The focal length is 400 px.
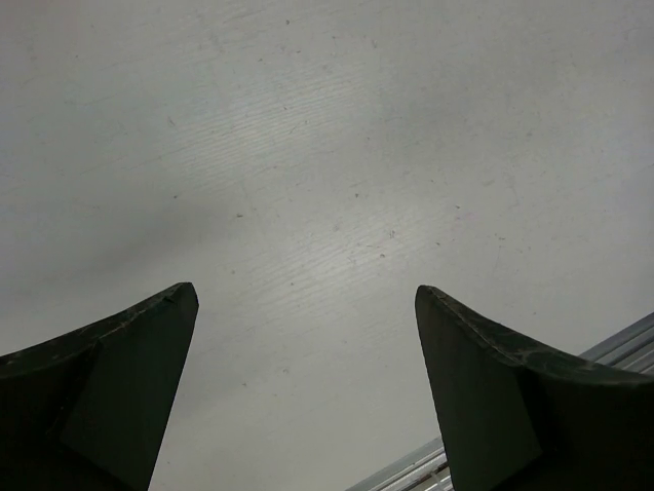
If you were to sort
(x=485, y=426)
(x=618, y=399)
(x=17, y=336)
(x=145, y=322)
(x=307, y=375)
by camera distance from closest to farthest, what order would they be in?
(x=618, y=399) < (x=485, y=426) < (x=145, y=322) < (x=17, y=336) < (x=307, y=375)

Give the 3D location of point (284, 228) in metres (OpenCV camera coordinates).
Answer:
(-0.033, -0.013, 0.315)

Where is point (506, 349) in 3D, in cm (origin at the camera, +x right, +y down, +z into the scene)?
(3.8, 2.2, 8.6)

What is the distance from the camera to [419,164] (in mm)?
341

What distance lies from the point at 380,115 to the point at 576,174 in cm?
21.0

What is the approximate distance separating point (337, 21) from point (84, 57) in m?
0.180

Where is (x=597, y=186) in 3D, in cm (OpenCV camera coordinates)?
(26.5, -5.8, 39.8)

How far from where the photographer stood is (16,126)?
0.256 m

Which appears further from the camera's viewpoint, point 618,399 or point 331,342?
point 331,342

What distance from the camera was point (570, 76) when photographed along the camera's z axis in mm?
373

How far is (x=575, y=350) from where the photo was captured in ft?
1.378

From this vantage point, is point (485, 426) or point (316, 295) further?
point (316, 295)

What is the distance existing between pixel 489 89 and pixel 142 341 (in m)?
0.349

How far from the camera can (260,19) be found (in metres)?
0.291

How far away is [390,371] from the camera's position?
0.359 meters

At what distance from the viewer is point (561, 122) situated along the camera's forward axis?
0.376 m

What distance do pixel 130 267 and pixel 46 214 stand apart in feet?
0.211

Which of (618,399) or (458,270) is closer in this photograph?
(618,399)

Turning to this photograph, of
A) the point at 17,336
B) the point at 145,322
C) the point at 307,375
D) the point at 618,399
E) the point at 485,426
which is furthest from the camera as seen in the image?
the point at 307,375

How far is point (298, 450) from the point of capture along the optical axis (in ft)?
1.126

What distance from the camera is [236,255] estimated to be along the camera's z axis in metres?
0.306

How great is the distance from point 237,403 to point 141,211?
168mm

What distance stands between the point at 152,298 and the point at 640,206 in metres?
0.481
